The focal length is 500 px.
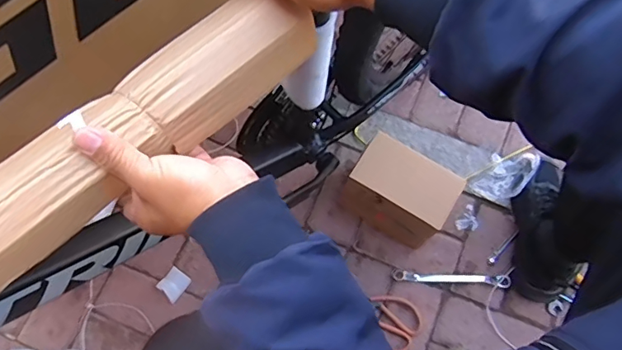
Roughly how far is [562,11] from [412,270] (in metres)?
0.688

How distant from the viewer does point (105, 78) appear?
29.31 inches

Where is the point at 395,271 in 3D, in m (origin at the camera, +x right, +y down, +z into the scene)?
(0.159, 0.182, 0.939)

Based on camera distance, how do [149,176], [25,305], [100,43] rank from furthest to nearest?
[100,43], [25,305], [149,176]

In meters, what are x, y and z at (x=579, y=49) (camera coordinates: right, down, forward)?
(0.162, -0.075, 0.314)

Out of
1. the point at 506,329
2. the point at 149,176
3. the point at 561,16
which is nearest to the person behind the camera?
the point at 561,16

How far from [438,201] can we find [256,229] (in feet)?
1.738

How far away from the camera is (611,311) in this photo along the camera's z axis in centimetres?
31.0

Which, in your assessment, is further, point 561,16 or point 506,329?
point 506,329

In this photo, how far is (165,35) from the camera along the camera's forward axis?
0.794 m

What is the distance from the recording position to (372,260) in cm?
96.0

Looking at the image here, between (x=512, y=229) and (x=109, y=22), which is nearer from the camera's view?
(x=109, y=22)

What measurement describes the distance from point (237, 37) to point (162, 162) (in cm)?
13.3

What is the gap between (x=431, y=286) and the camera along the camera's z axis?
942 millimetres

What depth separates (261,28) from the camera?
1.451ft

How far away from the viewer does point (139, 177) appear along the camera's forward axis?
36.5cm

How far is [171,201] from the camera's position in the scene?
0.367 meters

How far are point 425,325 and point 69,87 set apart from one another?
2.344ft

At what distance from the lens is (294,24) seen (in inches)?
17.82

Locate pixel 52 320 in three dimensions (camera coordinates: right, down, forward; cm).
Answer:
(-46.9, 26.4, 88.2)

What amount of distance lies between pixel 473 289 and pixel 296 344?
70.1 centimetres

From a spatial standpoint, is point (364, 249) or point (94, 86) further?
point (364, 249)

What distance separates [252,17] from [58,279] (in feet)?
1.034
